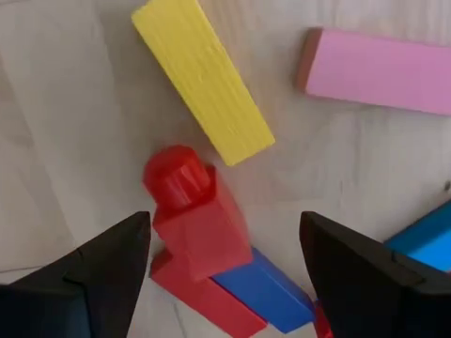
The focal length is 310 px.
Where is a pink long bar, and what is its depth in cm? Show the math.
Pixel: (402, 72)
Edge pixels: (393, 107), (402, 42)
Size in the image = sqrt((402 - 393)^2 + (107 - 42)^2) = 66 px
Physical size: about 2.4 cm
Distance = focal length * physical size / size in the image = 310 * 2.4 / 66 = 11.3 cm
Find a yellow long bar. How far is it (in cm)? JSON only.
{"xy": [203, 77], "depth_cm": 11.8}
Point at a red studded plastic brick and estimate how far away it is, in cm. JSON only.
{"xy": [195, 221], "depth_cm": 12.7}
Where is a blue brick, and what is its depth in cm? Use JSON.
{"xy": [266, 287], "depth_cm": 16.7}
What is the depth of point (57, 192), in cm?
16.1
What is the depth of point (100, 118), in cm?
14.2
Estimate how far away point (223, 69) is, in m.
0.117
